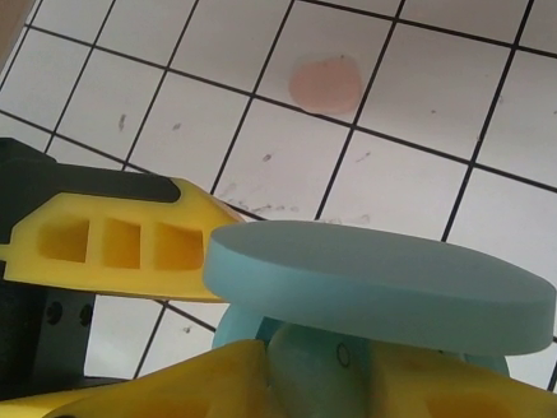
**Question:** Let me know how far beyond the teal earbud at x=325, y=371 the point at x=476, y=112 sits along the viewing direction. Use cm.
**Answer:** 29.5 centimeters.

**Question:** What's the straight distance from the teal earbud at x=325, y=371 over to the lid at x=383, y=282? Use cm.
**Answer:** 2.1 centimeters.

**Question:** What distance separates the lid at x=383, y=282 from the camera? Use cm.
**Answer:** 7.5 centimeters.

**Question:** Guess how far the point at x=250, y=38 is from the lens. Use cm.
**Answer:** 46.3 centimeters.

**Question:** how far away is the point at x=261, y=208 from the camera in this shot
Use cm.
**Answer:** 43.2 centimeters.

